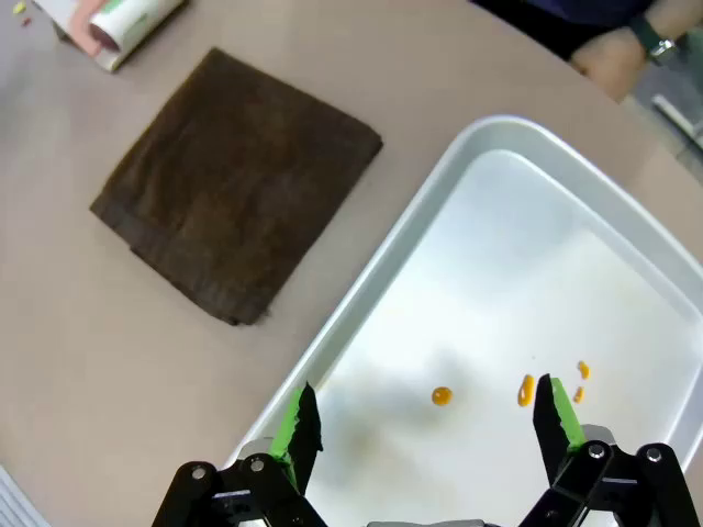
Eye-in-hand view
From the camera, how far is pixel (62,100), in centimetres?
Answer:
28.3
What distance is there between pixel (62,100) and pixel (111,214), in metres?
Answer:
0.158
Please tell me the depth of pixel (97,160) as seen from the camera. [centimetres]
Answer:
26.9
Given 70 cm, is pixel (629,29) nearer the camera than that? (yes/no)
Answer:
yes
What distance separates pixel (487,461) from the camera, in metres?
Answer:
0.229
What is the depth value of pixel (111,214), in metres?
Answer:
0.252
